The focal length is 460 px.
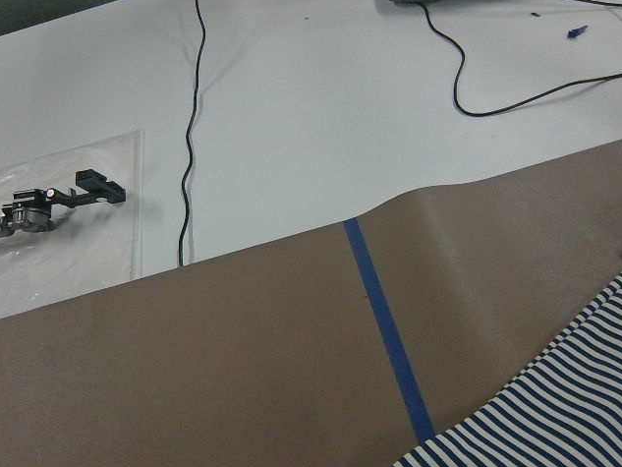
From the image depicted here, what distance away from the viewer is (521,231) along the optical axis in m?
0.301

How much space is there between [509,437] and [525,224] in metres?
0.139

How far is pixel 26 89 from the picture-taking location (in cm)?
70.5

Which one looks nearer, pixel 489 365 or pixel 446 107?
pixel 489 365

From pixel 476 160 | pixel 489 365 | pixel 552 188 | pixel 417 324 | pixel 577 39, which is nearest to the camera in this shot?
pixel 489 365

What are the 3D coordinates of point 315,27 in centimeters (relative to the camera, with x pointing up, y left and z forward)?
(30.1, -0.7, 66.8)

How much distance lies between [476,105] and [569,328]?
1.097ft

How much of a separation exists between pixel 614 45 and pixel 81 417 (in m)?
0.662

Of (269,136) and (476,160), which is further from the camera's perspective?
(269,136)

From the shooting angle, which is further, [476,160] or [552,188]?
[476,160]

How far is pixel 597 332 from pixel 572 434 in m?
0.061

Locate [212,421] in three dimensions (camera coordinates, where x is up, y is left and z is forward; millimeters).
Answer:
(-110, 58, 267)

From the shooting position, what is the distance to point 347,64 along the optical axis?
1.988ft

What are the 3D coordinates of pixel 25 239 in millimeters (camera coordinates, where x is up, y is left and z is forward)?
(-7, 328, 523)

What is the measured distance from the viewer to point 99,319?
1.049 feet

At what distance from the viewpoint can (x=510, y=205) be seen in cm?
31.3

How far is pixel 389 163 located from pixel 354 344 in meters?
0.268

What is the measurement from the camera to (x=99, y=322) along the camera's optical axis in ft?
1.044

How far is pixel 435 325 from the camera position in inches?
10.81

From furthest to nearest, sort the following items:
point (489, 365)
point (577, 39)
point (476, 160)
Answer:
point (577, 39) → point (476, 160) → point (489, 365)

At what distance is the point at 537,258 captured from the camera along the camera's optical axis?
289 millimetres

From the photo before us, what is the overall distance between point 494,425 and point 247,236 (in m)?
0.305

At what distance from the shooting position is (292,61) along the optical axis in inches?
24.83
